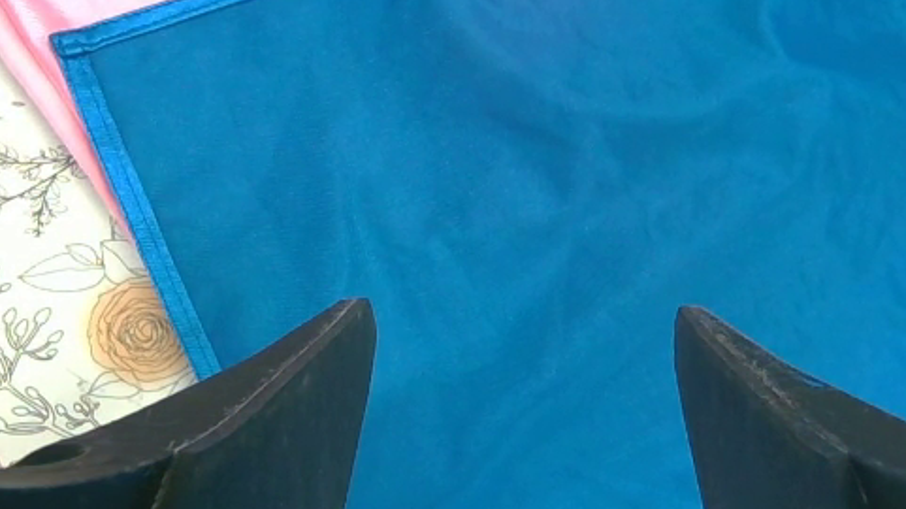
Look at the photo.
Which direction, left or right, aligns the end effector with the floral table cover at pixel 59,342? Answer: In the photo, the floral table cover at pixel 59,342 is found to the left of the gripper.
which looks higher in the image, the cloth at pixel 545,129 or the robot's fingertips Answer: In the image, the cloth at pixel 545,129 appears higher than the robot's fingertips.
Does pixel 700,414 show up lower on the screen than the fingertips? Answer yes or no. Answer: Yes.
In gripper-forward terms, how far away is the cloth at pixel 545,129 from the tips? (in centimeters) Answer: Along the gripper's pointing direction, the cloth at pixel 545,129 lies ahead of the fingertips by 15.2 centimeters.
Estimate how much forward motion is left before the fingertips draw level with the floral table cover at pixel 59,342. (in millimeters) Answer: The forward distance from the fingertips along the tool axis to the floral table cover at pixel 59,342 is 49 millimeters.
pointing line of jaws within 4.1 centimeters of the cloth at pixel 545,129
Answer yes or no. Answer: No.
